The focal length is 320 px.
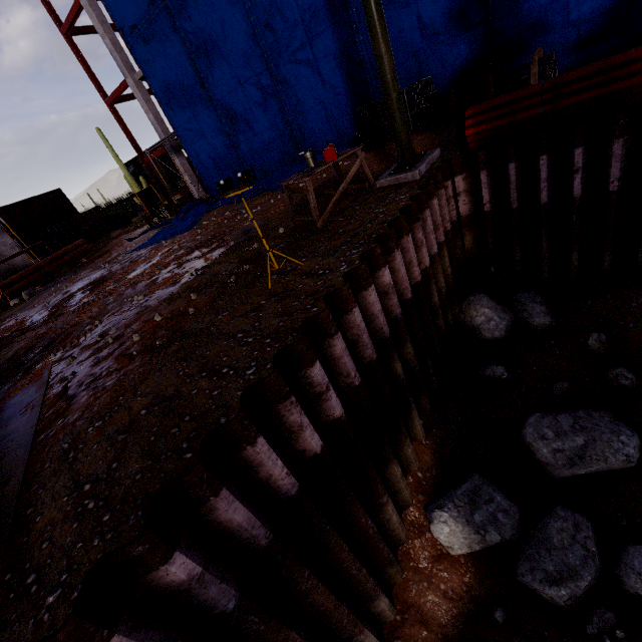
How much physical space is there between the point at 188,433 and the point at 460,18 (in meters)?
13.2

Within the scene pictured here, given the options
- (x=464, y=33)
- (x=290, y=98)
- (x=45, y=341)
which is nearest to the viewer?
(x=45, y=341)

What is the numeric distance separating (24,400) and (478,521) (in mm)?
7155

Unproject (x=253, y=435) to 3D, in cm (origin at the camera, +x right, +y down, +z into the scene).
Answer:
(-60, 102, 285)

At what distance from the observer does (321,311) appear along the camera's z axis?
360cm

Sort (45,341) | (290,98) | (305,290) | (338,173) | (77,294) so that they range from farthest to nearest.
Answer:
1. (290,98)
2. (77,294)
3. (45,341)
4. (338,173)
5. (305,290)

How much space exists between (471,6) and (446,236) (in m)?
7.86

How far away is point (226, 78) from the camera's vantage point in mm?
14672

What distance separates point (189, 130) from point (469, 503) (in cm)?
2083

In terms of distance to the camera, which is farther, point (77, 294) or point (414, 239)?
point (77, 294)

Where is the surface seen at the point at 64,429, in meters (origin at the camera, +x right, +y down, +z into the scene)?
(-2.93, 1.25, 3.67)

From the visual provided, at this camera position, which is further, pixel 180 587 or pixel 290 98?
pixel 290 98

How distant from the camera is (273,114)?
14.6 m

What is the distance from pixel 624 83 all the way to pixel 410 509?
25.2ft

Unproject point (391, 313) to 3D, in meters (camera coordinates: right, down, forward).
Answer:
(1.11, -0.12, 5.04)

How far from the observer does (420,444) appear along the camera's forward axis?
6.08 m

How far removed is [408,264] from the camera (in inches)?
216

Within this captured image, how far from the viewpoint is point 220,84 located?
15016 millimetres

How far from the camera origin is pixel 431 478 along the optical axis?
5.91m

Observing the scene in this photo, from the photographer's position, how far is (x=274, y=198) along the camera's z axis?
36.9 feet

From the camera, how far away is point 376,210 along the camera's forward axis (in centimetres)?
588

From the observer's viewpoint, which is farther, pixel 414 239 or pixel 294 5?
pixel 294 5

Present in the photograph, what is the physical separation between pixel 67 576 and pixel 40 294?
16.7m
